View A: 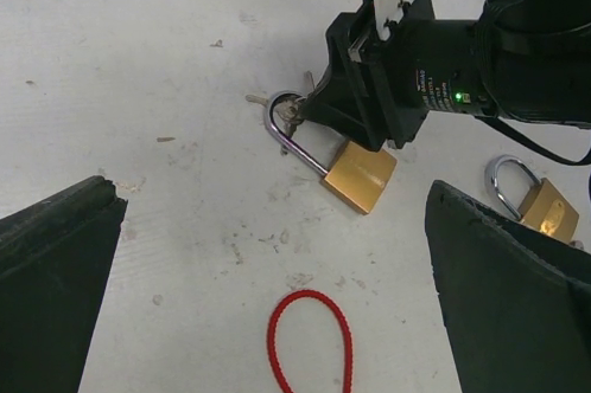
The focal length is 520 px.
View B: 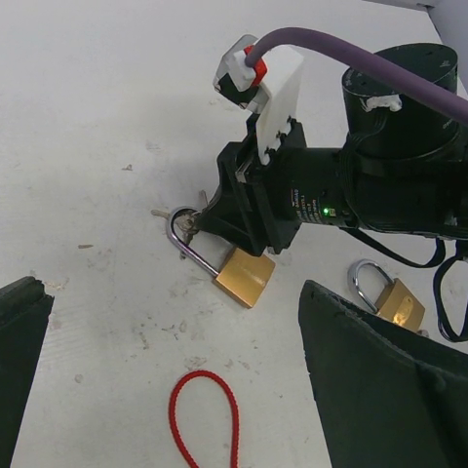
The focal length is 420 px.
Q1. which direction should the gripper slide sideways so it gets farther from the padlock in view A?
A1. left

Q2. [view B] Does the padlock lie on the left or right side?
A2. right

